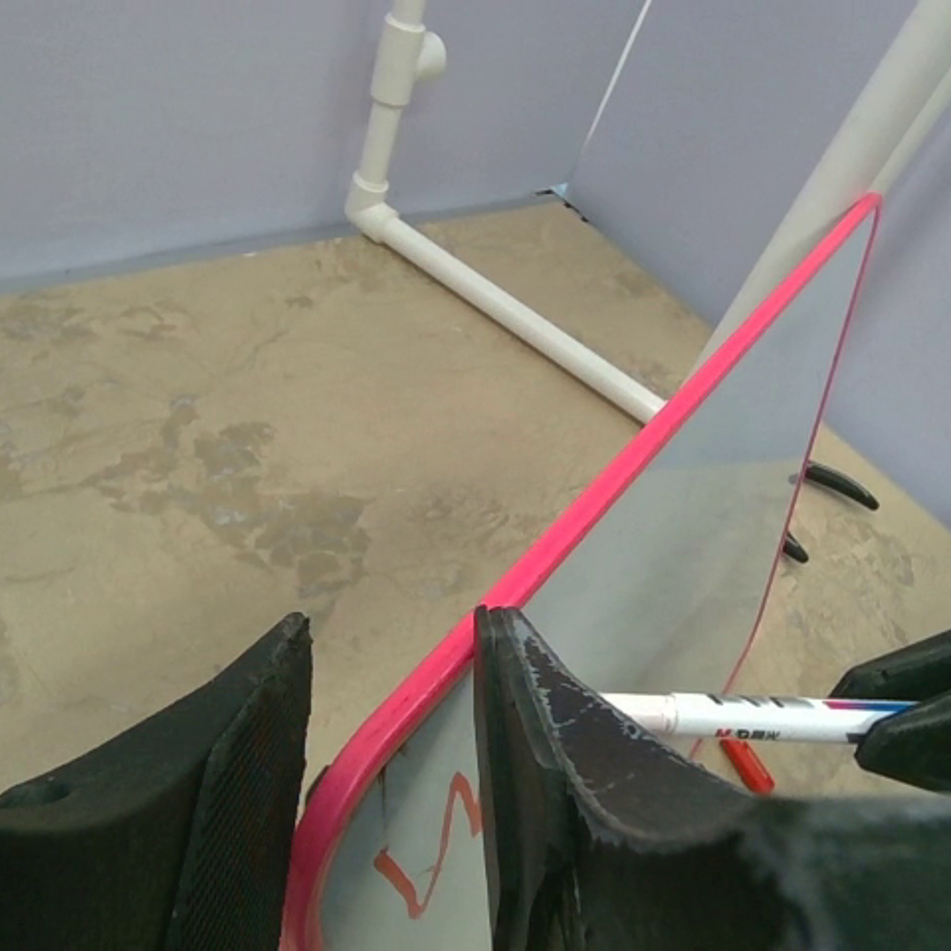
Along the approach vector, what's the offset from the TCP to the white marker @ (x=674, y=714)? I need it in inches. 0.5 in.
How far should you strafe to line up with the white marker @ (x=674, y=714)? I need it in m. 0.061 m to the right.
